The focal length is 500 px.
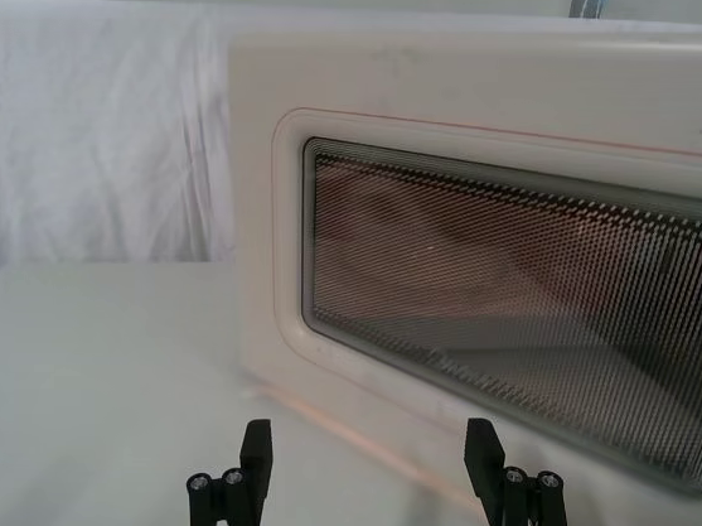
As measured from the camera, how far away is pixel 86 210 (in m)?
0.67

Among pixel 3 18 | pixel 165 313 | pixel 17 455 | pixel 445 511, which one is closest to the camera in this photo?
pixel 445 511

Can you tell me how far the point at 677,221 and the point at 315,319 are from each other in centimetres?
22.2

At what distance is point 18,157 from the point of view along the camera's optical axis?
628 mm

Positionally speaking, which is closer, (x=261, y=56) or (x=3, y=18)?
(x=261, y=56)

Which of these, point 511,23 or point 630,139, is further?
point 511,23

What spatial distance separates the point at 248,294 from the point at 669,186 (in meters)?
0.26

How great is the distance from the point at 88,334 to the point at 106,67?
13.60 inches

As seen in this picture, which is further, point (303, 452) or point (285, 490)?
point (303, 452)

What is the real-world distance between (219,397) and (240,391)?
0.053 feet

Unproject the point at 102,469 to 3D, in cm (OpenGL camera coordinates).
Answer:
(-15.9, -13.3, -31.4)

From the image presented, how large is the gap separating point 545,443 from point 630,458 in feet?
0.12

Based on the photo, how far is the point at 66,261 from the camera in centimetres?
68.3

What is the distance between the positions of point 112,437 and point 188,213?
0.40 metres

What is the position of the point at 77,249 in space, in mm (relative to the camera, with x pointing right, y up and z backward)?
(-380, 19, -682)

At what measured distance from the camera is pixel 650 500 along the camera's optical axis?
227 millimetres

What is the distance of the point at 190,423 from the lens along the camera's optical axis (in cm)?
35.5

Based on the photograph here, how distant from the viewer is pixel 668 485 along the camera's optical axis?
0.741ft

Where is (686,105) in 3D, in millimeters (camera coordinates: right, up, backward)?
(124, 58, -185)

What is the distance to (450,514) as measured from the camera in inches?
11.46

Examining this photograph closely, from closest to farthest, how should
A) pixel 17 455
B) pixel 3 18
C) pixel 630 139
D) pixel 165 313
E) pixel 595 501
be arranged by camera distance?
pixel 630 139 < pixel 595 501 < pixel 17 455 < pixel 165 313 < pixel 3 18

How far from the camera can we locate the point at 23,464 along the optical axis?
0.32 m

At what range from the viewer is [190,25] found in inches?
23.60
